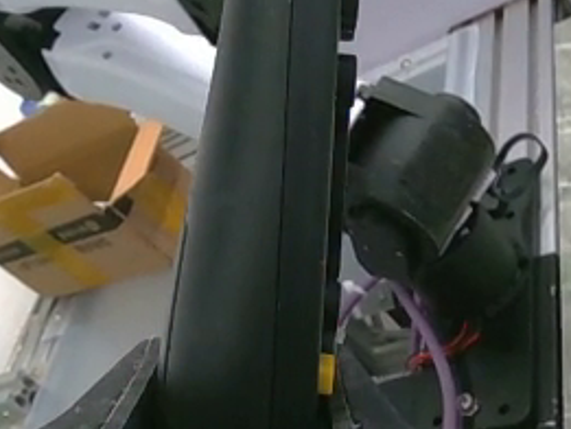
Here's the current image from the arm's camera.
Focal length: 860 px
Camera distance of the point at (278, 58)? Close to 10.5 cm.
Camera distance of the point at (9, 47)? Close to 50.0 cm.
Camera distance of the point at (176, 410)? Close to 11.1 cm.
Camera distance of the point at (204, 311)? Close to 10.9 cm.
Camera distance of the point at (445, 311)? Close to 49.7 cm.
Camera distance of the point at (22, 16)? Close to 49.2 cm.
